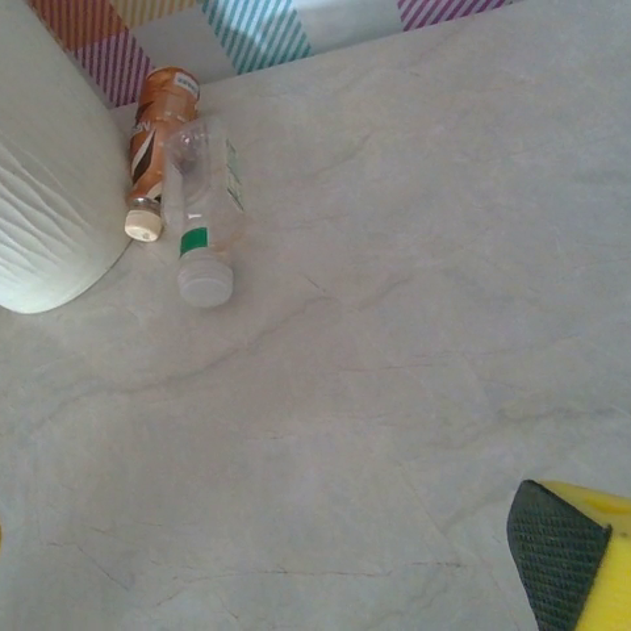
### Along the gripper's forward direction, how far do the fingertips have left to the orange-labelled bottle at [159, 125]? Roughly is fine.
About 43 cm, forward only.

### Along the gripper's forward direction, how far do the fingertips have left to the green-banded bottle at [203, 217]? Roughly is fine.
About 32 cm, forward only.

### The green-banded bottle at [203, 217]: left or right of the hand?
For the green-banded bottle at [203, 217], it's left.

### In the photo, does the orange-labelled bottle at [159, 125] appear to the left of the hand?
yes

